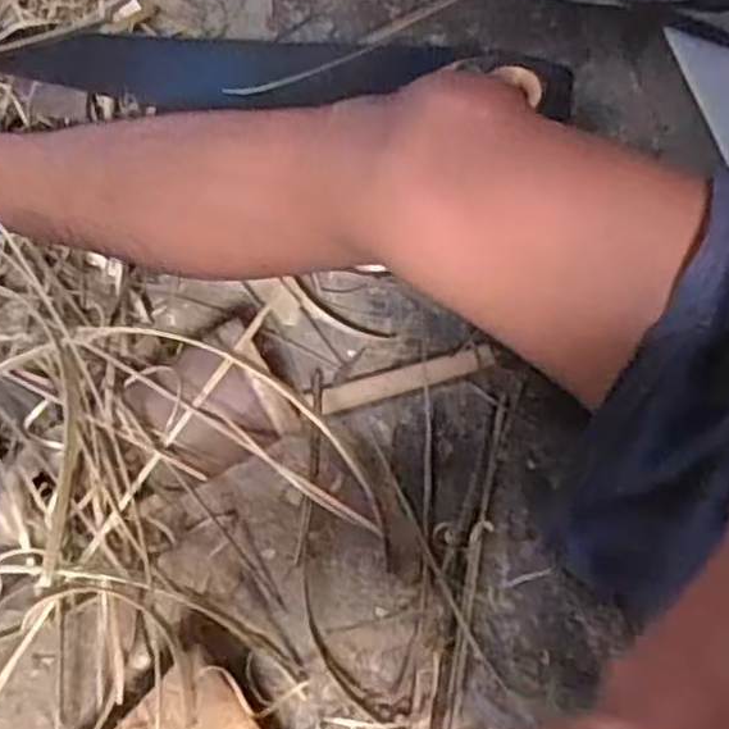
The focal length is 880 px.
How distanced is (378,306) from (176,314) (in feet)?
0.47

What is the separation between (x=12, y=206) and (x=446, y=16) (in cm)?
37.0

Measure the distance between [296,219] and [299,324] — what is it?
0.416ft

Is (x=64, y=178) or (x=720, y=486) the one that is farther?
(x=64, y=178)

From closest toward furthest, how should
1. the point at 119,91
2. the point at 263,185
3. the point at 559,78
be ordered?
the point at 263,185 < the point at 119,91 < the point at 559,78

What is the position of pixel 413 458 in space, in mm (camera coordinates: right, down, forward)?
(30, 59, 592)

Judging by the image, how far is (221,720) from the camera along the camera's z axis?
1.610 ft

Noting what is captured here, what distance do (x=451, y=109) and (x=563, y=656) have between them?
1.056 ft

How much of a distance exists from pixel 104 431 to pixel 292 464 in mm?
131

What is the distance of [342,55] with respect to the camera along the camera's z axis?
0.65m

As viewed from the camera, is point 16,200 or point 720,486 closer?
point 720,486

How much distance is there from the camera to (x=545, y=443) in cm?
59.7

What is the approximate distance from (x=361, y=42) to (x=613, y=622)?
0.44 m

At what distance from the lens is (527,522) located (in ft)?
1.90

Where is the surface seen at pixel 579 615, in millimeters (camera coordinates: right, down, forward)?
(123, 145, 558)

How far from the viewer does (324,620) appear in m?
0.56

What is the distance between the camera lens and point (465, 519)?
0.58 meters

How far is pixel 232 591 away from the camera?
0.56 m

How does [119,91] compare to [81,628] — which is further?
[119,91]

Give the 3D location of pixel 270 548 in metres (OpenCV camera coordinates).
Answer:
(-0.060, 0.115, 0.567)

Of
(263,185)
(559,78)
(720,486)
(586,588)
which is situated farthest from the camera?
(559,78)

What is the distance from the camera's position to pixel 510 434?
1.961ft

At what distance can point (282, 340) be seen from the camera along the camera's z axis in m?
0.62
